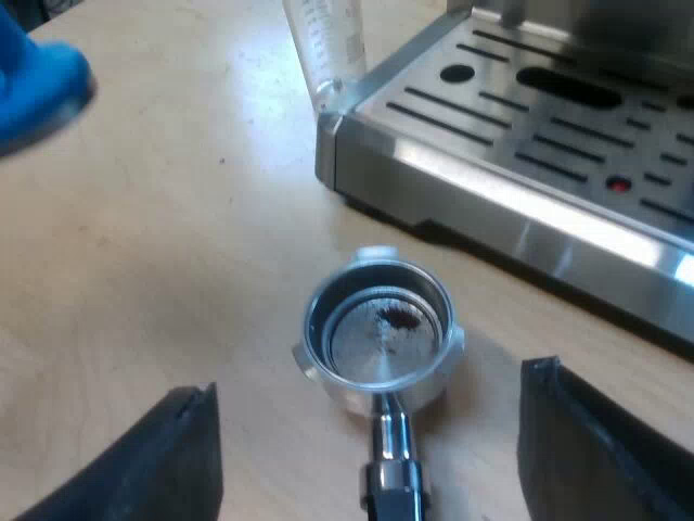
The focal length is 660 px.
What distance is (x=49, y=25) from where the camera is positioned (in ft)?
1.971

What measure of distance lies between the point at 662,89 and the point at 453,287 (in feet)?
0.461

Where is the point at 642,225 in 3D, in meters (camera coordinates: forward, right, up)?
(0.274, 0.117, 0.019)

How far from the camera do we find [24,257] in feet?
1.316

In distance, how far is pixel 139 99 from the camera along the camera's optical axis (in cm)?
49.9

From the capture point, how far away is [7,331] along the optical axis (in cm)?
36.4

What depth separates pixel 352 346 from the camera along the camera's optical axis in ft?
0.877

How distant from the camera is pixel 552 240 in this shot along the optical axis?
292mm

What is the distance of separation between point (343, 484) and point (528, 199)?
148mm

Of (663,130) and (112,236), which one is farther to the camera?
(112,236)

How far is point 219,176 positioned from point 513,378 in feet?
0.756

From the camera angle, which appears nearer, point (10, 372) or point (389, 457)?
point (389, 457)

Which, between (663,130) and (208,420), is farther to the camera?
(663,130)

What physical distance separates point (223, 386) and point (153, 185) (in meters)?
0.171

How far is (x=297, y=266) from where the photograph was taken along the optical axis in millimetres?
364

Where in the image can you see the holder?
(377, 331)

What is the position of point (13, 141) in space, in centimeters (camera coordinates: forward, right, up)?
(19.1, -9.8, 3.7)

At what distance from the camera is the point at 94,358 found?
34.3 centimetres

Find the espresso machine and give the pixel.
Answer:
(521,141)
